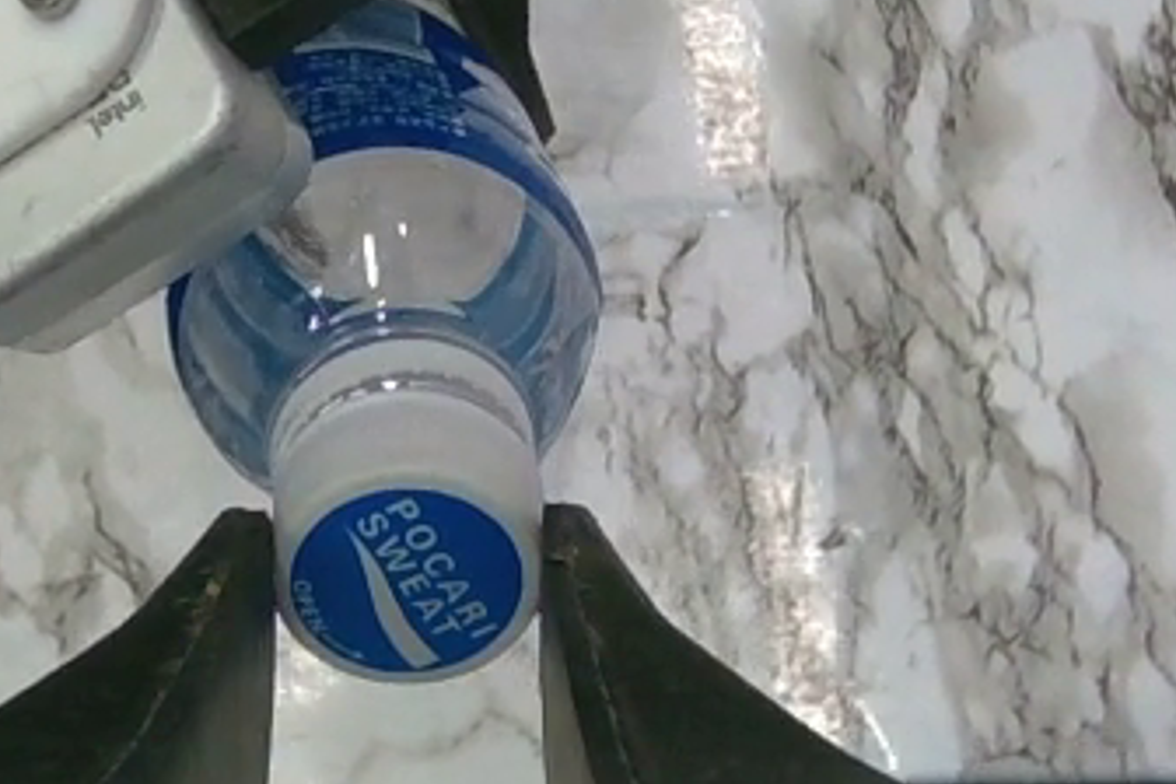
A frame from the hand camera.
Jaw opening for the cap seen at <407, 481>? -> approximately 26mm
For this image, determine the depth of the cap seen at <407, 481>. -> approximately 133mm
